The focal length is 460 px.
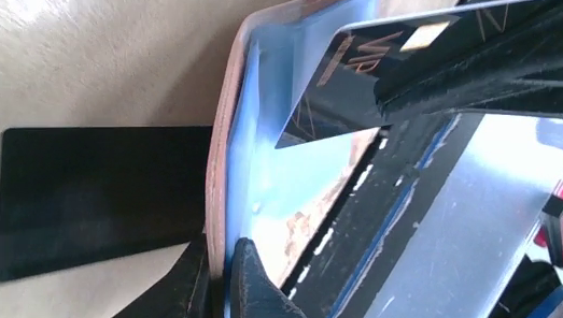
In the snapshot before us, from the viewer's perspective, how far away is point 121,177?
161 millimetres

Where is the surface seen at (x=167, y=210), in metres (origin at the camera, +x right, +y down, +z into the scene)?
(-0.046, 0.021, 0.183)

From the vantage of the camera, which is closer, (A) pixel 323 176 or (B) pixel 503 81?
(B) pixel 503 81

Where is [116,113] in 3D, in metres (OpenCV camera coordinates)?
(-0.055, -0.015, 0.150)

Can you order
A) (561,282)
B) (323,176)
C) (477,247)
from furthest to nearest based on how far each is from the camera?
1. (561,282)
2. (477,247)
3. (323,176)

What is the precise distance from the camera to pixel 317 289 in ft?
0.967

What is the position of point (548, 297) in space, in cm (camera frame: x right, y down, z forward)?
(53.1, 27.7, 94.6)

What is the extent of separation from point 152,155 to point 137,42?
4.2cm

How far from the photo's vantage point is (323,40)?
0.181 meters

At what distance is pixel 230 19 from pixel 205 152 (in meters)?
0.052

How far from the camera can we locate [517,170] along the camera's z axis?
1.691 ft

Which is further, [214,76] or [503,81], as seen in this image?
[214,76]

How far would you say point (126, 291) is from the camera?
0.183 meters

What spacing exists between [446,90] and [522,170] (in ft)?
1.472

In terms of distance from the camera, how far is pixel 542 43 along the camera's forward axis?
0.397 feet

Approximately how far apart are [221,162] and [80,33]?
58mm

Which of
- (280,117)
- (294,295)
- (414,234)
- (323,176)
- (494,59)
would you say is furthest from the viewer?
(414,234)

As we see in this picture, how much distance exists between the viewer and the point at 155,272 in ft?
0.628

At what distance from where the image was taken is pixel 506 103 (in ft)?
0.513

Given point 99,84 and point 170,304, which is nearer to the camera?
point 170,304

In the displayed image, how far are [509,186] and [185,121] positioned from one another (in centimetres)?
44.8

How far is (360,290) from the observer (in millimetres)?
338

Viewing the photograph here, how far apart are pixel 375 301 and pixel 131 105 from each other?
0.278 m
